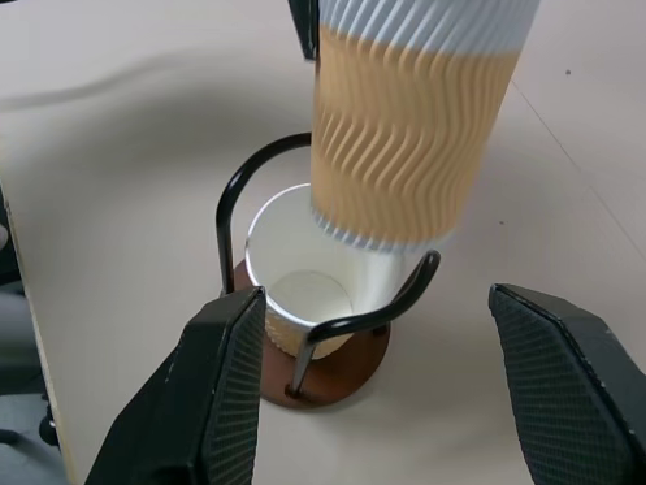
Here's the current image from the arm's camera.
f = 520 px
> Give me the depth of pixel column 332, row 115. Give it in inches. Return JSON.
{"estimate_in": 6.0}
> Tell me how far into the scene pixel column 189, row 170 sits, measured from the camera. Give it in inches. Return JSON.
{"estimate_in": 13.7}
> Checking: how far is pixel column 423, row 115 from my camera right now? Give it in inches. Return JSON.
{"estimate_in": 5.5}
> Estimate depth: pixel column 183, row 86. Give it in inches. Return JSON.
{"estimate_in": 15.0}
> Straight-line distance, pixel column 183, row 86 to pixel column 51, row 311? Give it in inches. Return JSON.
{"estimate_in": 7.3}
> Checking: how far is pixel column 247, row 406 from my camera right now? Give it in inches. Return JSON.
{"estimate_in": 3.1}
